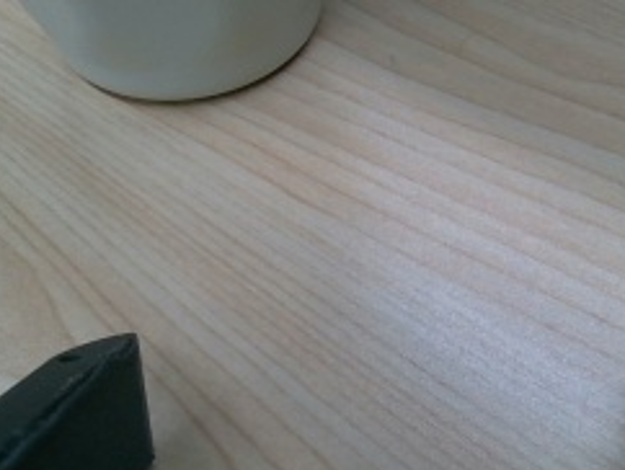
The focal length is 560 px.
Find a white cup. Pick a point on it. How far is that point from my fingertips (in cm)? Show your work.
Where the fingertips would meet: at (412, 352), depth: about 11.2 cm
White cup: at (161, 50), depth: about 11.8 cm
Forward = object depth - fingertip depth = 11.8 - 11.2 = 0.6 cm
Right of the fingertips: about -5.2 cm
Down from the fingertips: about -6.3 cm
Distance = sqrt(forward^2 + right^2 + down^2) = sqrt(0.6^2 + (-5.2)^2 + (-6.3)^2) = 8.2 cm
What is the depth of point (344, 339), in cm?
10.5
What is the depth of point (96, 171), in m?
0.124
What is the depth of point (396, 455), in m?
0.096
